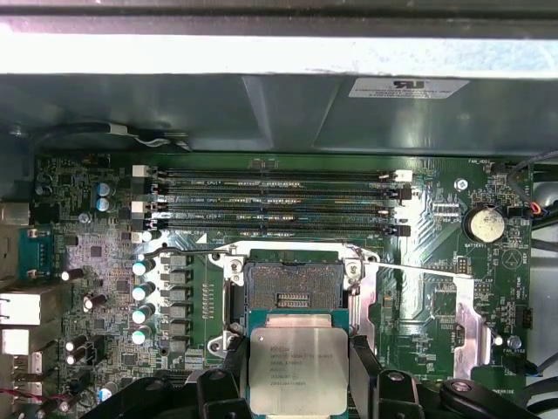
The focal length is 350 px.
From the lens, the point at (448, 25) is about 58 mm away.
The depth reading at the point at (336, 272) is 206 mm.
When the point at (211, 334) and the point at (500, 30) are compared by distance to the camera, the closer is the point at (500, 30).
